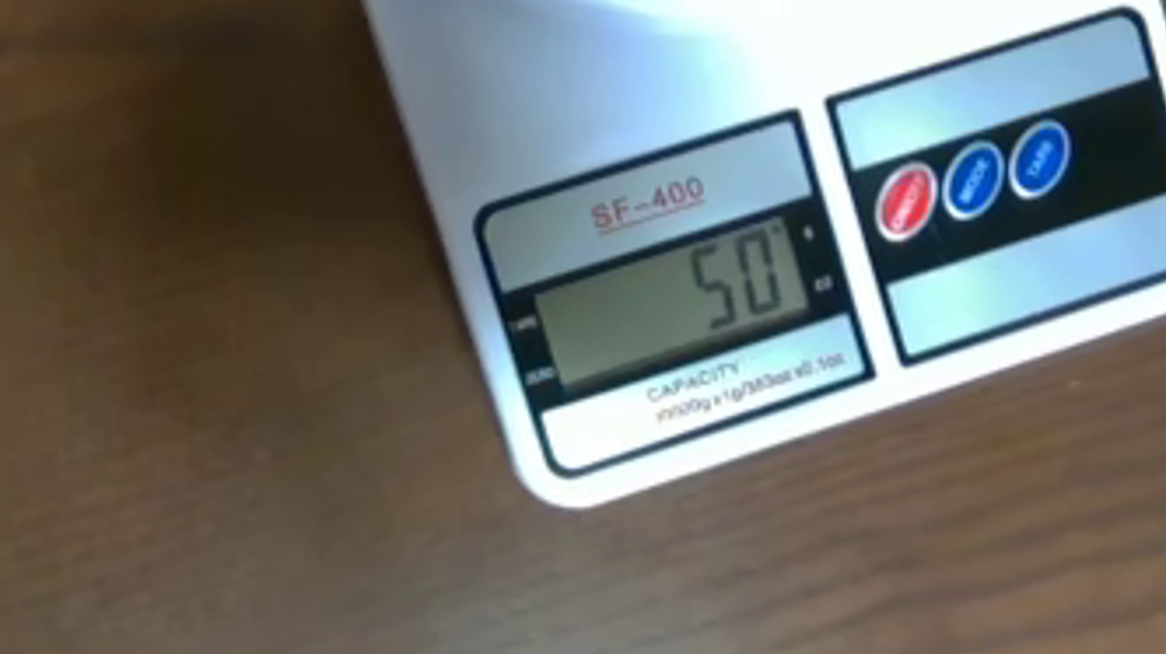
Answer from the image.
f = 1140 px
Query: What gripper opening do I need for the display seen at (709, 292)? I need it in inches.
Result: 0.8 inches
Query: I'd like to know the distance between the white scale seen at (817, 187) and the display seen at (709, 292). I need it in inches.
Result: 1.2 inches
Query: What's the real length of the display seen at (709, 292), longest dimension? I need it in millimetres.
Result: 51 millimetres
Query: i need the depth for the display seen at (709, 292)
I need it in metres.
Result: 0.222 metres
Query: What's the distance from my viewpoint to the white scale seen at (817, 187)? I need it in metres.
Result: 0.222 metres
